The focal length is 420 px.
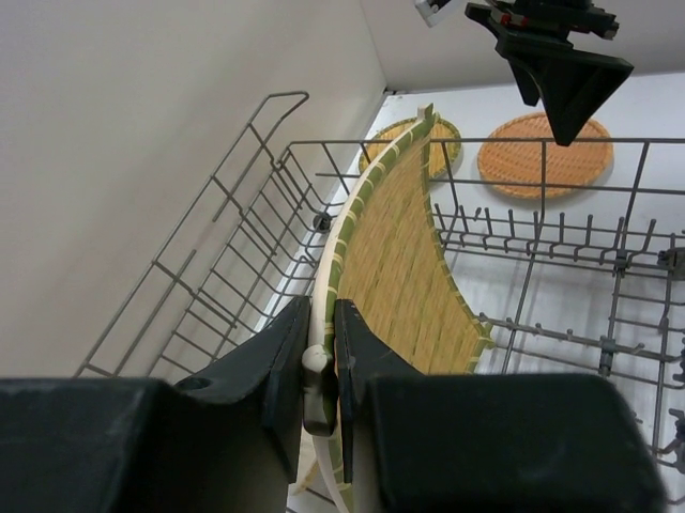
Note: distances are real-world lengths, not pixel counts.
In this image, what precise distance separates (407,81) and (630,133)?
0.453 m

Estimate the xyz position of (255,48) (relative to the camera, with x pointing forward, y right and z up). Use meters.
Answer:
(0.559, -0.121, 0.288)

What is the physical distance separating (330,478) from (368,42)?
848mm

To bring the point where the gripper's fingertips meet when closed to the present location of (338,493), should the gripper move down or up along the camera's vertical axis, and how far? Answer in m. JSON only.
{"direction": "down", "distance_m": 0.054}

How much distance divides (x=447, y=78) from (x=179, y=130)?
58.7 cm

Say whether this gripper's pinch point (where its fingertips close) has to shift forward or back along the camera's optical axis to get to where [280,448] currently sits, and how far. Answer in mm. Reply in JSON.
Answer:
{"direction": "back", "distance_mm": 71}

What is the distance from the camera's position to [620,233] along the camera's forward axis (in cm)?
47.9

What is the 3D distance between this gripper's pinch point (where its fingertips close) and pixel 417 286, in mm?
127

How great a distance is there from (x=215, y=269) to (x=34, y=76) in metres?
0.258

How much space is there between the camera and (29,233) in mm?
363

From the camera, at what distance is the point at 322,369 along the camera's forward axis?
0.377ft

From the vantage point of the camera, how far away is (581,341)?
0.445 meters

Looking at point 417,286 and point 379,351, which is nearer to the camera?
point 379,351

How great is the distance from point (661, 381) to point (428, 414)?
48.1cm

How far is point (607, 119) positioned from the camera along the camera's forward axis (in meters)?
0.627

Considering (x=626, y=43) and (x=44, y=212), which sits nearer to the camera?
(x=44, y=212)

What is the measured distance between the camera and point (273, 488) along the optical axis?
0.253 ft

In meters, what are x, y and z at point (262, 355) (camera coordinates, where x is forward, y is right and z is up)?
(0.091, -0.018, -0.020)

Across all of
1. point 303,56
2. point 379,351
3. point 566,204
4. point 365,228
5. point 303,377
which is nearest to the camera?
point 379,351

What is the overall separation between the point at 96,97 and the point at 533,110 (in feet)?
2.091

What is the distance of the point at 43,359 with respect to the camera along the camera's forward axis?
387 mm

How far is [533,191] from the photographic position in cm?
57.5

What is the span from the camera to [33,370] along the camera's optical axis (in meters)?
0.381

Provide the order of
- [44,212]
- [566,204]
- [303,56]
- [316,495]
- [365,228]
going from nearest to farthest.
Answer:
[365,228] < [44,212] < [316,495] < [566,204] < [303,56]

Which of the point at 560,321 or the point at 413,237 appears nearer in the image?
the point at 413,237

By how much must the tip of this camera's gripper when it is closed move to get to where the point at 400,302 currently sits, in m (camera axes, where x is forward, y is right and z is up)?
(0.098, 0.039, -0.008)

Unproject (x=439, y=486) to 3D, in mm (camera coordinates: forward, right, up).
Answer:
(29, 7, -16)
